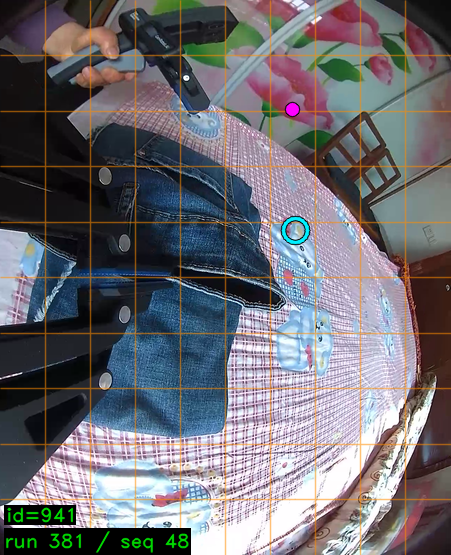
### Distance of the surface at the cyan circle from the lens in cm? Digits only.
38.2

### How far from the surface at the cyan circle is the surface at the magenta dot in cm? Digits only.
116.9

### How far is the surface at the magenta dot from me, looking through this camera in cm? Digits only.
97.0

